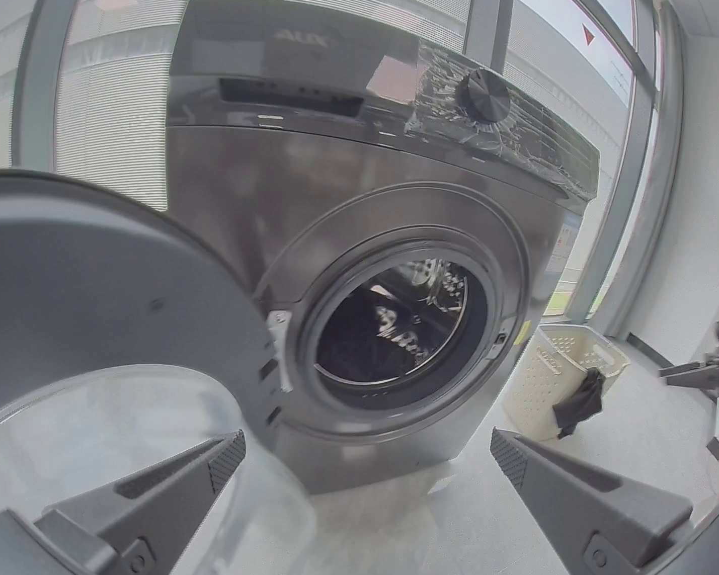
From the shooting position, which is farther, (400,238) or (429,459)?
(429,459)

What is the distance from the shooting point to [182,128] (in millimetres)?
176

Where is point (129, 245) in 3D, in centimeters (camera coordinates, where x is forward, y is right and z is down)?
(9.5, -10.4, -2.0)

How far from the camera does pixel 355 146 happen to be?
22.6 centimetres

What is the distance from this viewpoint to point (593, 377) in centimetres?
56.1

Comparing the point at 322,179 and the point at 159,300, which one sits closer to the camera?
the point at 159,300

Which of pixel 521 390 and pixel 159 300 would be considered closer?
pixel 159 300

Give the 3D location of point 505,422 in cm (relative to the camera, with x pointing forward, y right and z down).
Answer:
(81.6, 54.3, 49.5)

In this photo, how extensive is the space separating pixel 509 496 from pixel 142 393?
2.922ft

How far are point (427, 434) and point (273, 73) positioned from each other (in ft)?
2.093

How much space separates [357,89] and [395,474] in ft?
2.487

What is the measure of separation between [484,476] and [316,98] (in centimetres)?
92.5

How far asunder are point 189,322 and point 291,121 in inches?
7.08

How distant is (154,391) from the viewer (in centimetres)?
12.0

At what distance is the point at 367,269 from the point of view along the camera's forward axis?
295 millimetres

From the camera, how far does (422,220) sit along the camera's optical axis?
0.955 feet

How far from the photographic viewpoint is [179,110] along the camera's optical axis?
168 mm

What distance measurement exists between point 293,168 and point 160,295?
0.158 m

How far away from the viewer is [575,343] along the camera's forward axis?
86.6 cm

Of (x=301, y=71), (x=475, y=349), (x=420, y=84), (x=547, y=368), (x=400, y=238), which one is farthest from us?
(x=547, y=368)

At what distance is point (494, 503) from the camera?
0.532 metres

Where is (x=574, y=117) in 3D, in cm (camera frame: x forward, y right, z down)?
(27.6, 31.3, -25.5)

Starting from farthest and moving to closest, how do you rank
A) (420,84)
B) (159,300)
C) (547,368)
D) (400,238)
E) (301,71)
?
(547,368) > (400,238) > (420,84) > (301,71) > (159,300)
